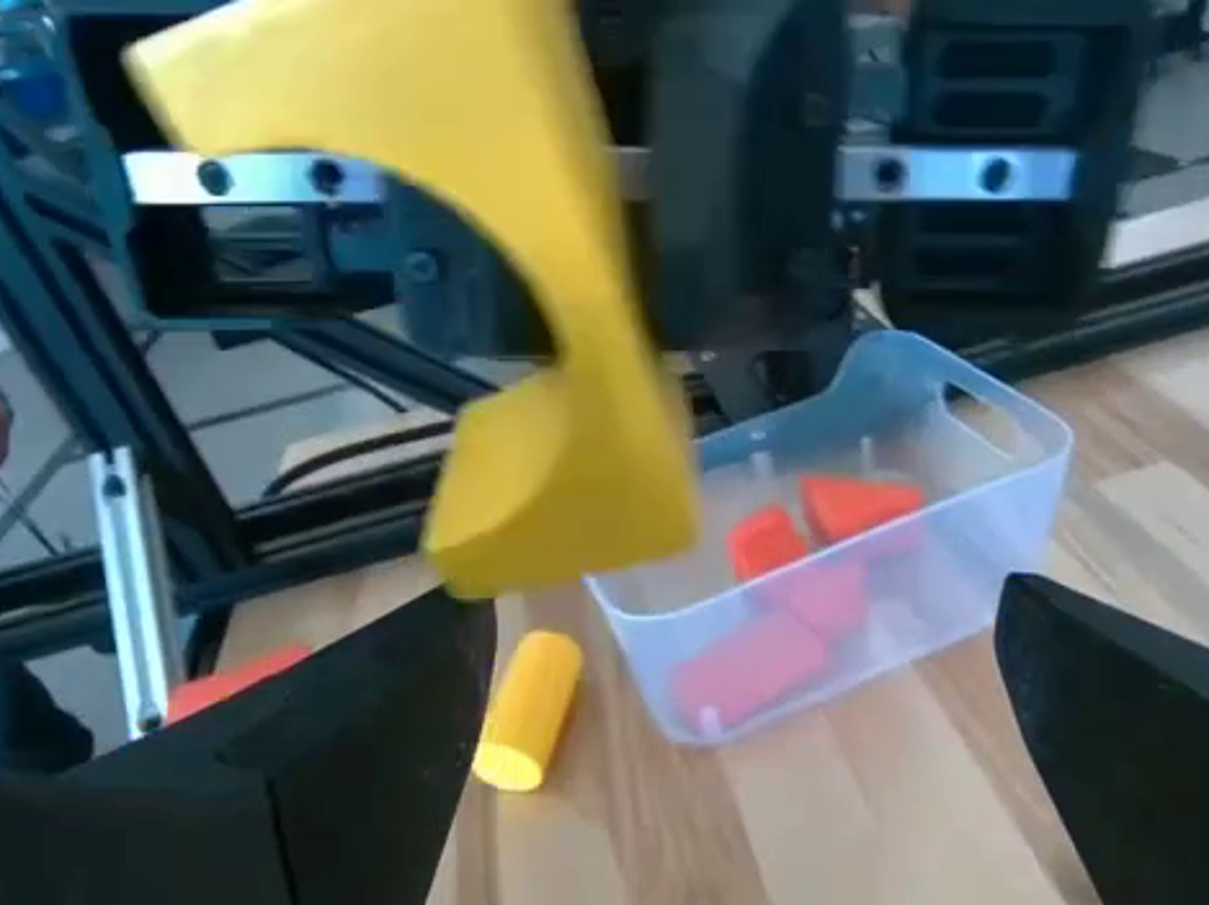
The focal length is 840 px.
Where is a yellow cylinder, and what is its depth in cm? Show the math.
Location: (527, 710)
Endpoints: (502, 787), (553, 632)
Span in pixels = √((553 − 502)² + (787 − 632)²) = 163 px
True span ≈ 6.6 cm
Depth = focal length × true span ÷ span in pixels = 840 × 6.6 ÷ 163 = 34.0 cm
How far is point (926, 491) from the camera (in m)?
0.421
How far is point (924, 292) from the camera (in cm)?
16.7
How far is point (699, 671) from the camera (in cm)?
30.2
